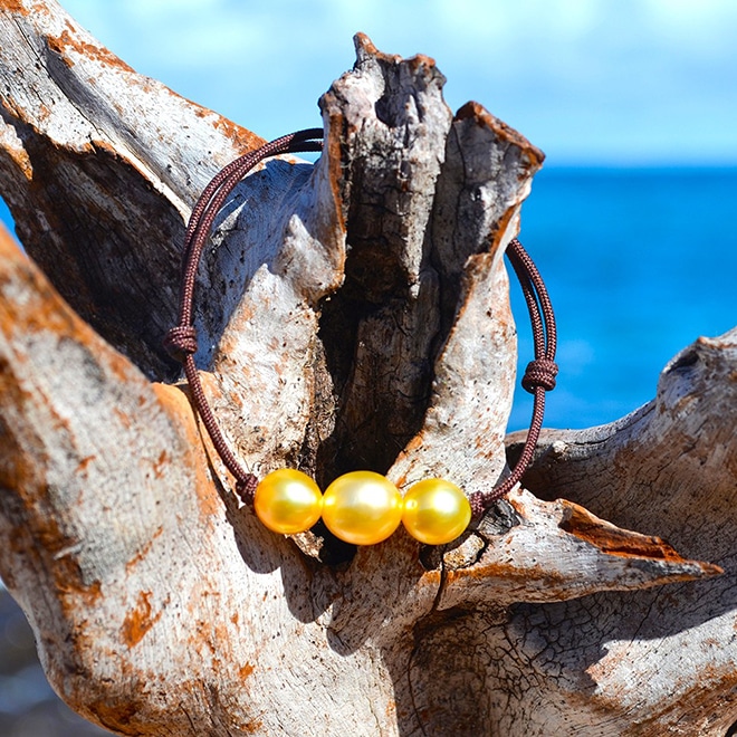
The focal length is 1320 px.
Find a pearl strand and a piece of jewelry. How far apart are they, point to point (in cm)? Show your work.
Pearl strand: at (363, 506), depth ≈ 20.0 cm
Piece of jewelry: at (355, 490), depth ≈ 20.2 cm
Offset across the image ≈ 0.3 cm
Depth offset = 20.2 - 20.0 = 0.2 cm
Distance = sqrt(offset across the image^2 + depth offset^2) = sqrt(0.3^2 + 0.2^2) = 0.4 cm
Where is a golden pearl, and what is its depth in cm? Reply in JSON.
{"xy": [362, 507], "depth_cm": 20.0}
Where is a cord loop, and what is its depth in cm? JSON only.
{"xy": [188, 333], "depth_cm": 20.9}
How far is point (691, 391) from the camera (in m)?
0.214
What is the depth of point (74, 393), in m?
0.173
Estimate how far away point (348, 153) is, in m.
0.208
